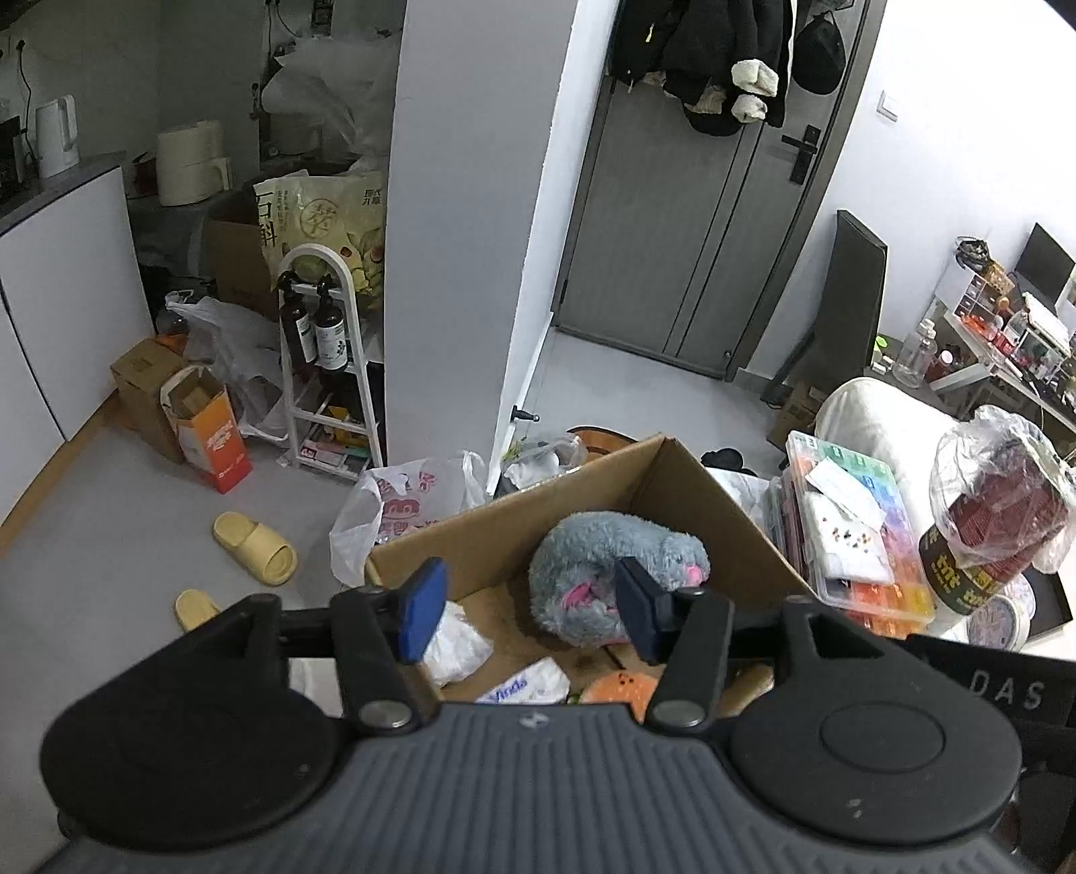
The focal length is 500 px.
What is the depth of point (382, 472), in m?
0.93
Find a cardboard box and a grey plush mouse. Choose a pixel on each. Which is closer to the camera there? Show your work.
Cardboard box: at (196, 402), depth ≈ 97.1 cm
Grey plush mouse: at (573, 599), depth ≈ 27.0 cm
Comparison: 27.0 < 97.1
Answer: grey plush mouse
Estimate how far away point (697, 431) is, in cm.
163.0
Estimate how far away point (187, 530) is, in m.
1.01
